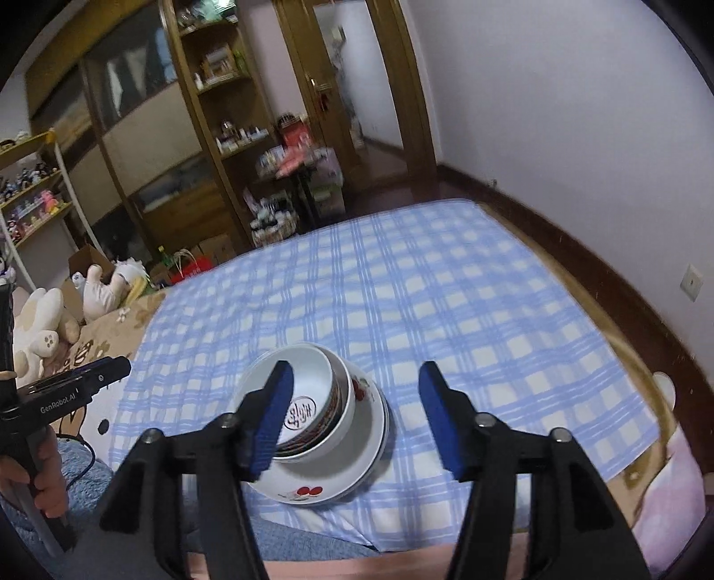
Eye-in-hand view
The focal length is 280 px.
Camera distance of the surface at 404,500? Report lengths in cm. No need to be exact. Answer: 21cm
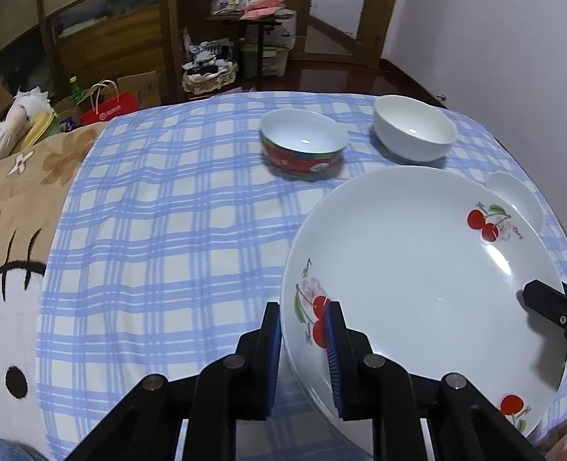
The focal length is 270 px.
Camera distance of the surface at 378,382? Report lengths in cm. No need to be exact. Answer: 6cm
